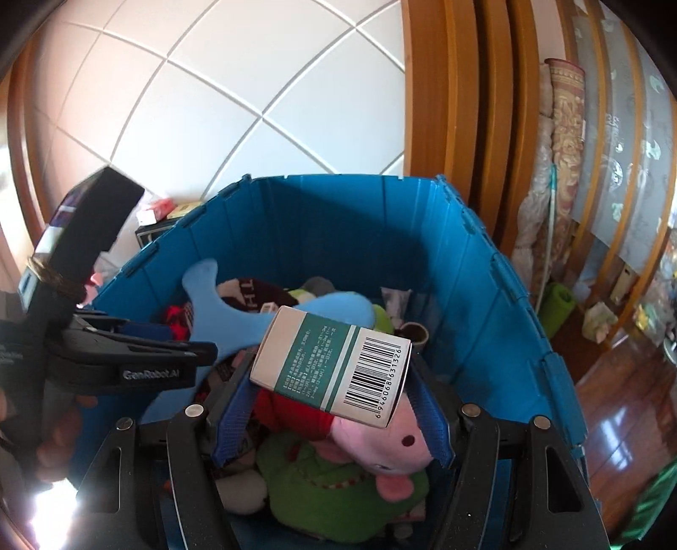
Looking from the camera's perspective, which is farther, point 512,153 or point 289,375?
point 512,153

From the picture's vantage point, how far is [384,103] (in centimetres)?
64.3

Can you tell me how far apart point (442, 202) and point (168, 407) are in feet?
1.500

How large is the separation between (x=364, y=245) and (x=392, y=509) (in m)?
0.472

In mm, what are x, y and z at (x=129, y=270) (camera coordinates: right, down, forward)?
(-224, -21, 222)

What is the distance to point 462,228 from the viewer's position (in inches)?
11.29

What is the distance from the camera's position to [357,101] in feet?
2.082

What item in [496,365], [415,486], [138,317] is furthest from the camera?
[138,317]

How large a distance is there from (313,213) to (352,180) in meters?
0.106

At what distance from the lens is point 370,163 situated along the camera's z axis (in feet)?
2.507

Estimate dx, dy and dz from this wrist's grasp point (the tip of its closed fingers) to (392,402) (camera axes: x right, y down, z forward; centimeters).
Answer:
(2.0, 0.3, -4.5)

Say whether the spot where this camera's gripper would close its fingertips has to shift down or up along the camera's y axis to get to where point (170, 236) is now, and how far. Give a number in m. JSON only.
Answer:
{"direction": "up", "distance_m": 0.104}

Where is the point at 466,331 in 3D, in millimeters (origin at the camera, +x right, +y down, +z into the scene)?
(139, 45, 242)

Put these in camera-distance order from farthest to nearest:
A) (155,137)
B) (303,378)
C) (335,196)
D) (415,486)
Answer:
(155,137) → (335,196) → (415,486) → (303,378)

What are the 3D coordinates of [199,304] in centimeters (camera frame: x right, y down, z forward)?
(-14.2, 1.7, 25.2)

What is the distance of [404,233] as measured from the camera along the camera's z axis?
511mm

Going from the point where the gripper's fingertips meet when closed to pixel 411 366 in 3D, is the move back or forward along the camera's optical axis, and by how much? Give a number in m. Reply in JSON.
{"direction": "back", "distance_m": 0.028}

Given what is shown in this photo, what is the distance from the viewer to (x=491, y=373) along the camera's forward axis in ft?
0.580

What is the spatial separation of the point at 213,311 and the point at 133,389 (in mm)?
168

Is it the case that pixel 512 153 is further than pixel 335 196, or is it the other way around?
pixel 512 153

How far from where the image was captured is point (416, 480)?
0.661 feet

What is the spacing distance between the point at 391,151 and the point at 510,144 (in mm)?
424

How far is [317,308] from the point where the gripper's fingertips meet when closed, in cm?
10.1

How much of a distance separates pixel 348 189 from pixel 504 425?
48.0 cm

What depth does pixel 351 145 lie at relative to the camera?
72.1 centimetres

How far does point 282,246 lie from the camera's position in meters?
0.569

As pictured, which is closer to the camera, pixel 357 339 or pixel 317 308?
pixel 357 339
